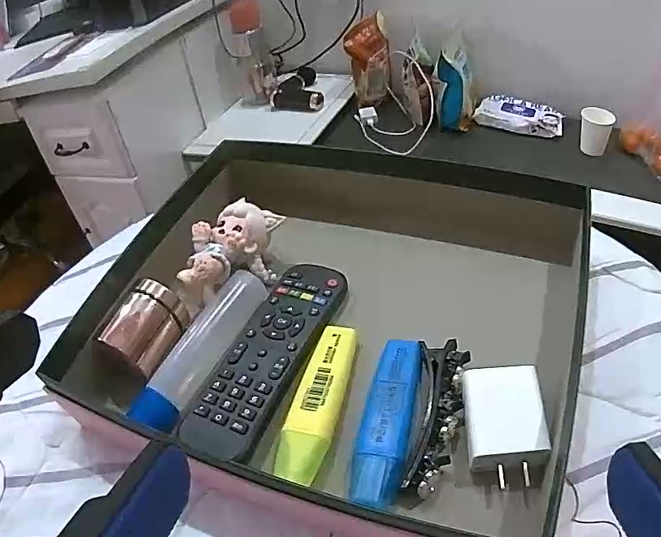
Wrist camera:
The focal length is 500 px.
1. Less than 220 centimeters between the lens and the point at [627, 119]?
yes
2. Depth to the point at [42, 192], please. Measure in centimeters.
~139 centimeters
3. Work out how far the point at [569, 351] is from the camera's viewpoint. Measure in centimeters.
~23 centimeters
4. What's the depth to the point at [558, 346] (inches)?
~11 inches
